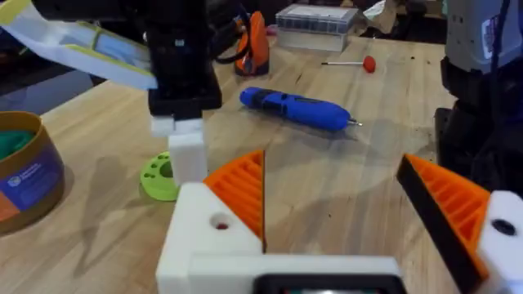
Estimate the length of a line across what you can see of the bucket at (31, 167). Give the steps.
True span ≈ 13.8 cm
Endpoints: (32, 113), (32, 222)
Apparent span = 222 - 113 = 109 px
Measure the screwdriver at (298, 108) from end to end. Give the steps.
True span ≈ 22.0 cm
Endpoints: (241, 96), (360, 123)
Apparent span = sqrt((360 - 241)^2 + (123 - 96)^2) = 122 px
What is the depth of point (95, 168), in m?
0.445
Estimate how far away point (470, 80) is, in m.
0.351
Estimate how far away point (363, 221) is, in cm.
35.3
